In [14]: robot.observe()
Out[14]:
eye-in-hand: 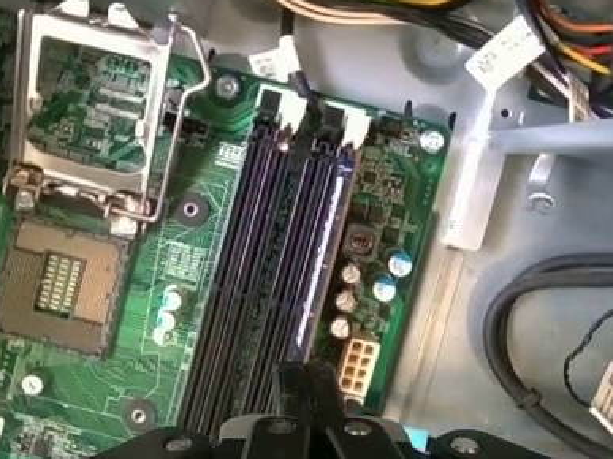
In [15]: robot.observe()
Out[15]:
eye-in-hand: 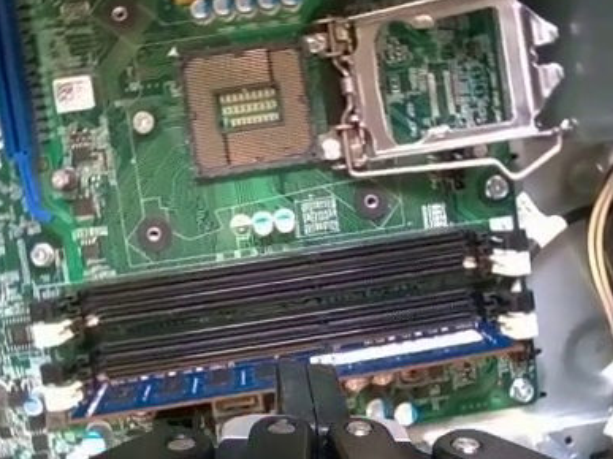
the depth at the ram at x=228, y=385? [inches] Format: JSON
{"estimate_in": 7.8}

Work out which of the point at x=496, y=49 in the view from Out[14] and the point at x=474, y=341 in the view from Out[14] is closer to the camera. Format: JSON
{"estimate": "point at x=496, y=49 in the view from Out[14]"}

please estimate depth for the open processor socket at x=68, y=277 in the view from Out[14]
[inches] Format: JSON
{"estimate_in": 8.3}

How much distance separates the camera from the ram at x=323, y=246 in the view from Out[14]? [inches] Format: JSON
{"estimate_in": 7.5}

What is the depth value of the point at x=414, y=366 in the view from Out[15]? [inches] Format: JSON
{"estimate_in": 7.3}

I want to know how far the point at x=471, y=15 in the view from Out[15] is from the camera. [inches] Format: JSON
{"estimate_in": 8.3}

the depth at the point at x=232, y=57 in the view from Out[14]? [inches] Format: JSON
{"estimate_in": 8.5}

